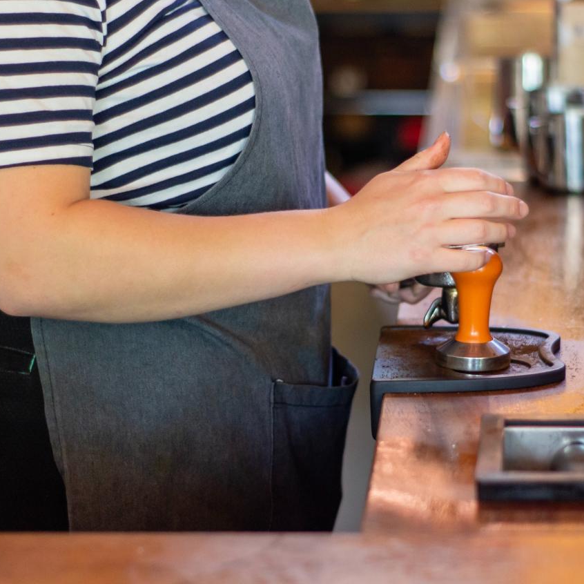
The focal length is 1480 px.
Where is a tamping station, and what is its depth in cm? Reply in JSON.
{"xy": [462, 345], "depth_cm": 113.9}
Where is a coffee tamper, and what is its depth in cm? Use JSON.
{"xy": [475, 322], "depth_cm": 113.6}
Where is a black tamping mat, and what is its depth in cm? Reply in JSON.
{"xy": [431, 377], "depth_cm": 111.8}
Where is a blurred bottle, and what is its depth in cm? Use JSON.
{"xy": [582, 38], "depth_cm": 238.5}
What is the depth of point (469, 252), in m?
1.068
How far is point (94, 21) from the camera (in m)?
1.068
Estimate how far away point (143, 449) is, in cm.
117.9
